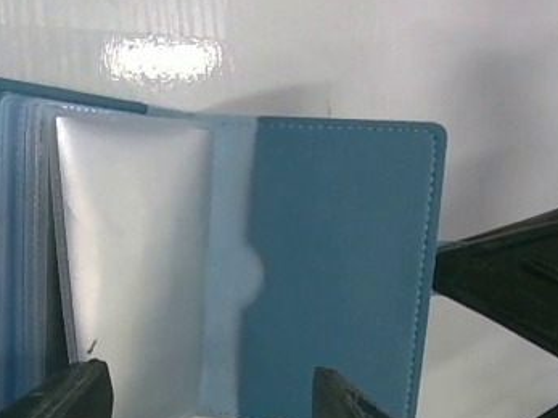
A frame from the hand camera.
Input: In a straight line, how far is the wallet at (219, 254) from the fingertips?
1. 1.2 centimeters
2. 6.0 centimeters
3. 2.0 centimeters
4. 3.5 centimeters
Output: 2
